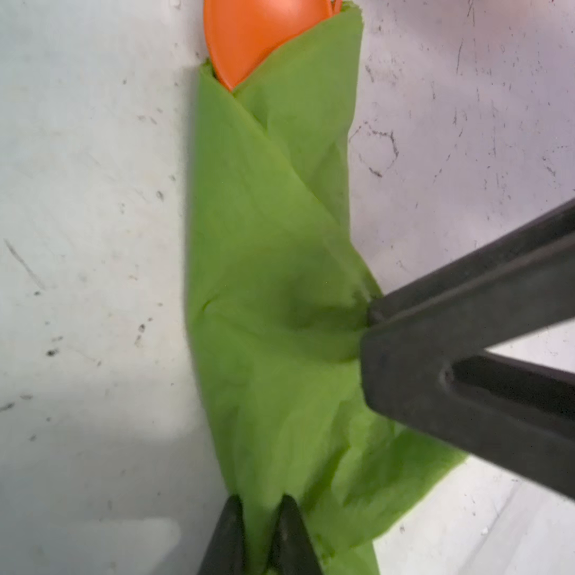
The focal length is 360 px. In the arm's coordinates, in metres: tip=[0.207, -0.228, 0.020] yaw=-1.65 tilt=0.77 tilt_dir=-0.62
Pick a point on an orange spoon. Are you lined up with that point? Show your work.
Orange spoon: pixel (248, 27)
Going straight down, the gripper lands at: (246, 513)
Offset right in the picture ≈ -0.010 m
Offset up in the picture ≈ 0.125 m
Picture right, in the arm's axes = (cos(yaw), sin(yaw)) = (cos(-1.65), sin(-1.65)) = (-0.079, -0.997)
Picture up, in the arm's axes = (-sin(yaw), cos(yaw)) = (0.997, -0.079)
Move = offset right × picture right + offset up × picture up = -0.010 × (-0.079, -0.997) + 0.125 × (0.997, -0.079) = (0.125, 0.000) m
New position = tip + move = (0.207, -0.228) + (0.125, 0.000) = (0.332, -0.228) m
Distance to move = √(0.125² + 0.000²) = 0.125 m
Lined up (within 0.02 m)? 0.125 ≥ 0.02, so no
